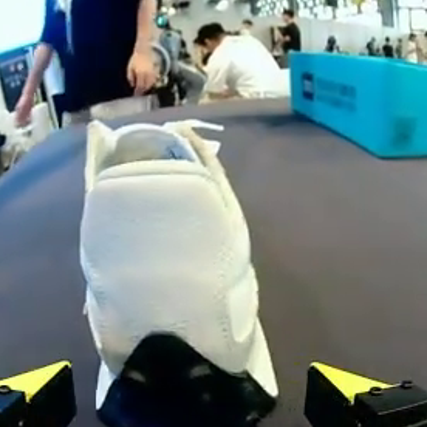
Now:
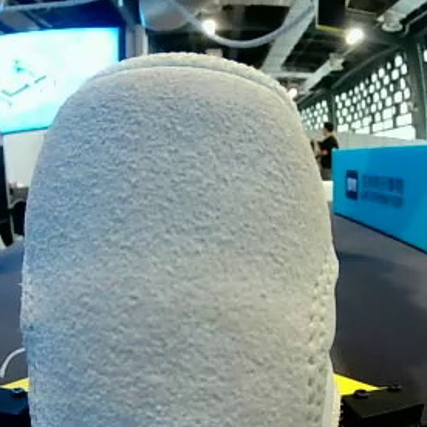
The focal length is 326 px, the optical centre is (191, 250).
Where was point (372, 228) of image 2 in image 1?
[328, 127]
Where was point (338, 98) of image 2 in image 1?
out of view
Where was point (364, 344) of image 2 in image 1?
[308, 246]
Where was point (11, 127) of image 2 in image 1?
out of view
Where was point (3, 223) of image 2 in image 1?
out of view
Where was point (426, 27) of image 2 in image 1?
out of view
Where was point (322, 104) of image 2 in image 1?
out of view
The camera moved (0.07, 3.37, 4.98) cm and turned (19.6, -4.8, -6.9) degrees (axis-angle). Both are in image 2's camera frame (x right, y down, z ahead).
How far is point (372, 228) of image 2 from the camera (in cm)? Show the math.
Match in image 1: (328, 127)
Lens distortion: too large to triangulate
Depth by eye ~ 50.1 cm
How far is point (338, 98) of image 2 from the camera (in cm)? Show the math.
Match in image 1: out of view, so can't triangulate
Depth by eye ~ 622.3 cm
